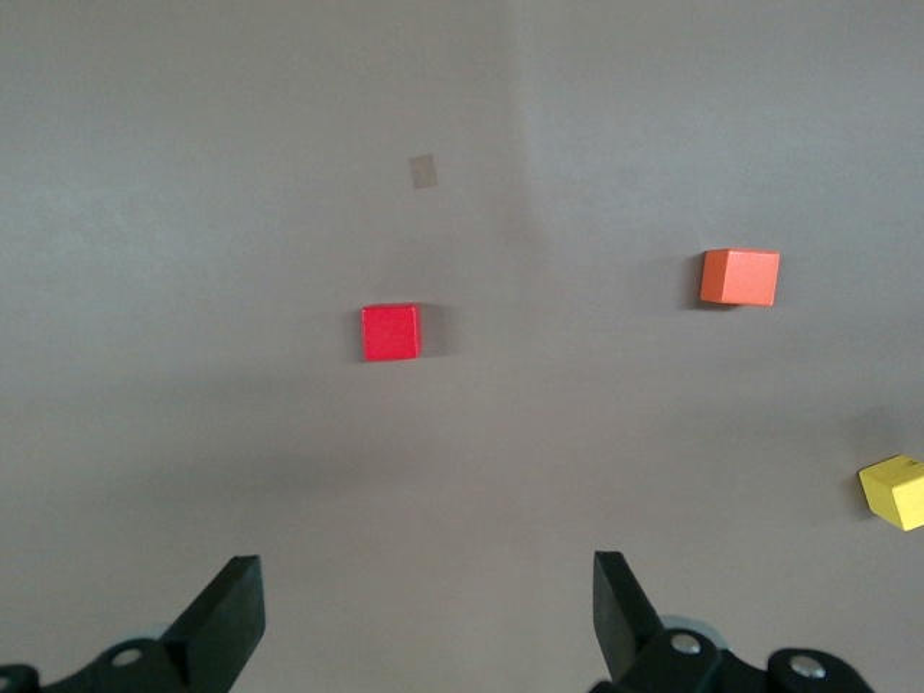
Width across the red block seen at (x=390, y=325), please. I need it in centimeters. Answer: 5.1 cm
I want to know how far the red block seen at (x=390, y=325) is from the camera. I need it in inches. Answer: 20.0 in
